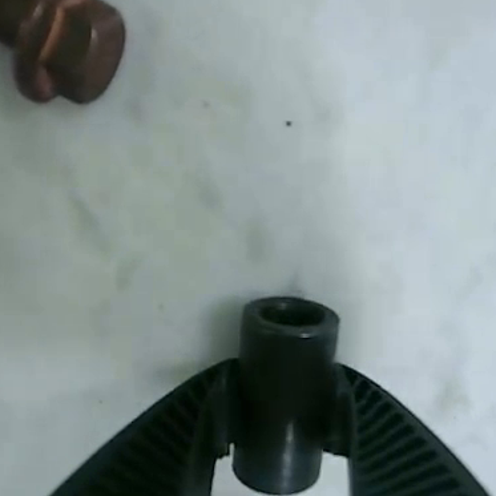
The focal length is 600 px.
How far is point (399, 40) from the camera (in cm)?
10.3
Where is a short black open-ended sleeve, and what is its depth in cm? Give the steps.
Location: (287, 400)
Endpoints: (283, 495), (293, 297)
Apparent span = √((293 − 283)² + (495 − 297)²) = 198 px
True span ≈ 3.8 cm
Distance = focal length × true span / apparent span = 600 × 3.8 / 198 = 11.5 cm
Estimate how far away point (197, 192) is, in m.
0.11
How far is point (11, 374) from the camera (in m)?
0.12
